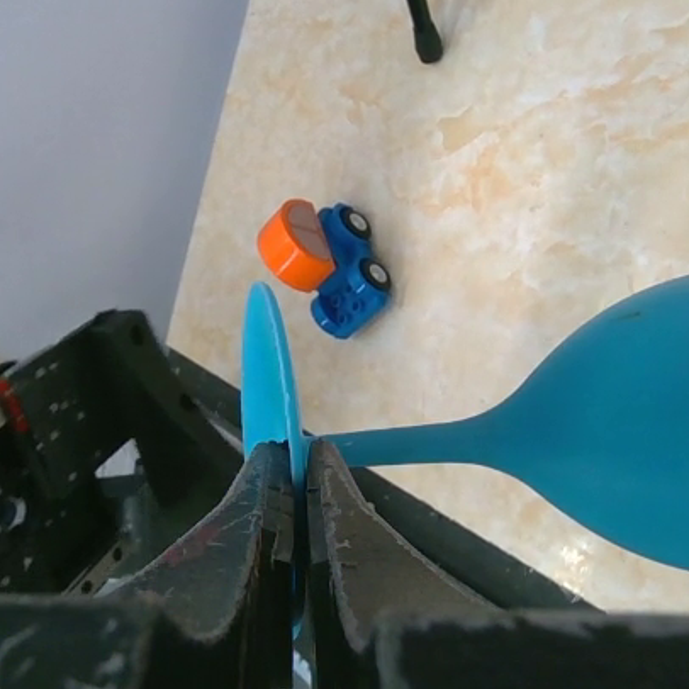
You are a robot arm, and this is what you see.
How wide should I open the fingers to get around the blue toy car @ (316,248) (cm)? Reply in plain English.
Edge to edge, the blue toy car @ (316,248) spans 10.2 centimetres.

